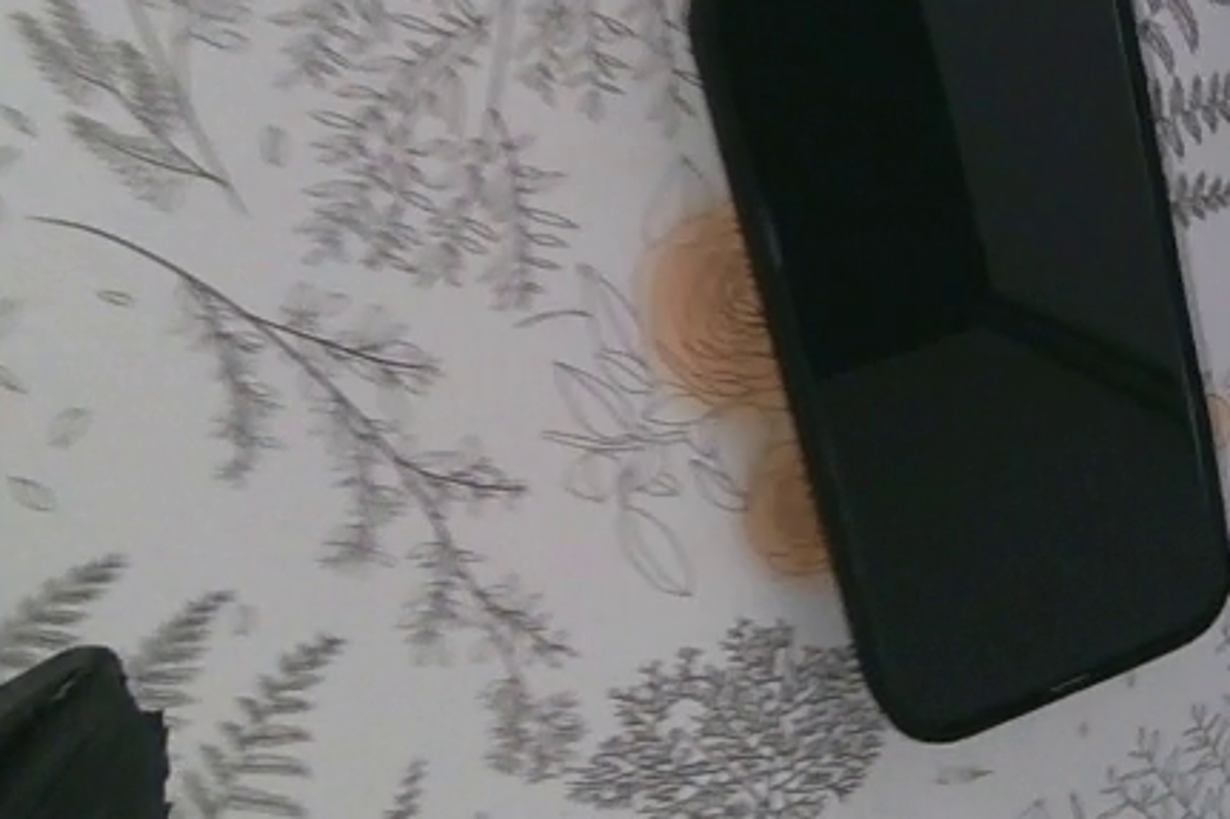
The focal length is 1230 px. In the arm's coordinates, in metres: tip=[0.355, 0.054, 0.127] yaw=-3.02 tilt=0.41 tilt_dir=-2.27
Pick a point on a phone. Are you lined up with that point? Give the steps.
Phone: at (911, 24)
Spot straight below the gripper: (537, 359)
Offset right in the image ≈ 0.062 m
Offset up in the image ≈ 0.056 m
Image right, in the arm's axes = (cos(yaw), sin(yaw)) = (cos(-3.02), sin(-3.02)) = (-0.993, -0.121)
Image up, in the arm's axes = (-sin(yaw), cos(yaw)) = (0.121, -0.993)
Move = offset right × image right + offset up × image up = 0.062 × (-0.993, -0.121) + 0.056 × (0.121, -0.993) = (-0.055, -0.063) m
Target = tip + move = (0.355, 0.054) + (-0.055, -0.063) = (0.300, -0.009) m
Distance to move = √((-0.055)² + (-0.063)²) = 0.084 m
Lined up (within 0.02 m)? 0.084 ≥ 0.02, so no
